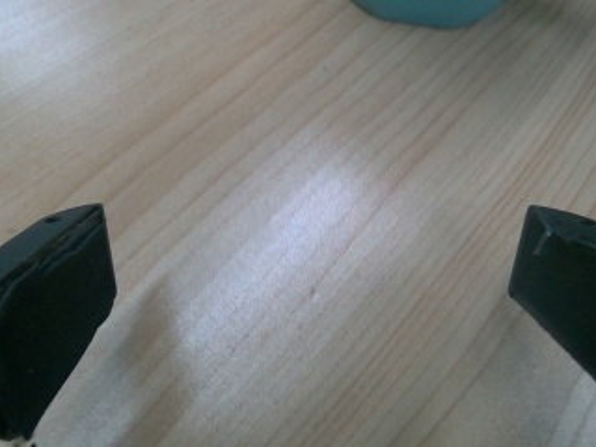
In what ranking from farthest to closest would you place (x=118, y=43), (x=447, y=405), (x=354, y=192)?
(x=118, y=43), (x=354, y=192), (x=447, y=405)

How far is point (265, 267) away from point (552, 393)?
0.080m

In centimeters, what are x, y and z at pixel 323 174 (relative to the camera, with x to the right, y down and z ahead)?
(0.8, -1.6, 12.9)

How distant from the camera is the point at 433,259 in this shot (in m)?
0.117

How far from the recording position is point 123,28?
15.5 centimetres

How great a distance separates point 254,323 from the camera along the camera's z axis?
0.108m

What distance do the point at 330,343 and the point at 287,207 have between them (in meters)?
0.042

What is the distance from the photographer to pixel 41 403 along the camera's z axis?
65 millimetres

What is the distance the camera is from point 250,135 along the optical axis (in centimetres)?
13.4

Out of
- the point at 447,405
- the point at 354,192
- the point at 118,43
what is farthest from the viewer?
the point at 118,43

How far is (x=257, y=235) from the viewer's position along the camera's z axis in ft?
0.390

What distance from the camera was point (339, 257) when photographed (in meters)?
0.117

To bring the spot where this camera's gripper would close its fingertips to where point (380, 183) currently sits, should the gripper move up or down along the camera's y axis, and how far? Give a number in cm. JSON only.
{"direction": "up", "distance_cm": 1.9}

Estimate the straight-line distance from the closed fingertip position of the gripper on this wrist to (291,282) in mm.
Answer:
13

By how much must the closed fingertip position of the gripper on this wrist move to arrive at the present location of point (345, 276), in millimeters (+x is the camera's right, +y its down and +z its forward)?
(6, 9, 2)

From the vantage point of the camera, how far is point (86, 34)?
0.153 meters

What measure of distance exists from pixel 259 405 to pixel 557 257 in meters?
0.073

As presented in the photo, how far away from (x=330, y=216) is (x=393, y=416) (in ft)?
0.184

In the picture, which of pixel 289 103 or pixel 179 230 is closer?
pixel 179 230

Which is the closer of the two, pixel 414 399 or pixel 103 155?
pixel 414 399

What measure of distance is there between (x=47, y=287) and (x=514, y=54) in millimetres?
167

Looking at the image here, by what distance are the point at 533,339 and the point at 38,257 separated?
0.384ft

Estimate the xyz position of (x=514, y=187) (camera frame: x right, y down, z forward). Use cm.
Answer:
(6.8, -1.1, 12.8)

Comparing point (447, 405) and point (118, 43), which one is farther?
point (118, 43)

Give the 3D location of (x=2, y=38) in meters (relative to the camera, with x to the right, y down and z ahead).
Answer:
(-0.114, -0.072, 0.151)

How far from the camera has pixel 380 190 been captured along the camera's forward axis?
0.127 metres

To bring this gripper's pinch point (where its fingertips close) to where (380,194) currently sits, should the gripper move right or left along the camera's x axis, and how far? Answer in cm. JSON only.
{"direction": "right", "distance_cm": 1.9}
